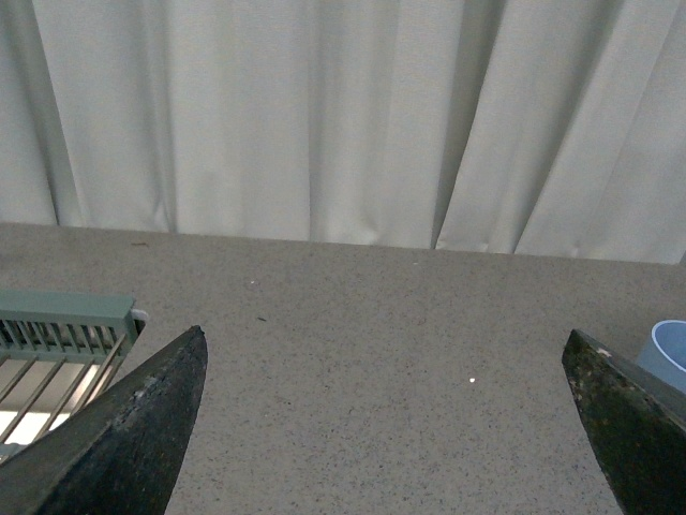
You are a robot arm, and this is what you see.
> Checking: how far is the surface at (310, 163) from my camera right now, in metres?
Estimated at 0.609 metres.
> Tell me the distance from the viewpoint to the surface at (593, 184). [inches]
23.3 inches, roughly.
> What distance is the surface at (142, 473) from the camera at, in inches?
I'd say 2.9 inches.
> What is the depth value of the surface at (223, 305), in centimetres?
53.0 centimetres.
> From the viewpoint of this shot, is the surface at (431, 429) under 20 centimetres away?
No.
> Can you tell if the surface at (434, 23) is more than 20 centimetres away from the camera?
Yes.
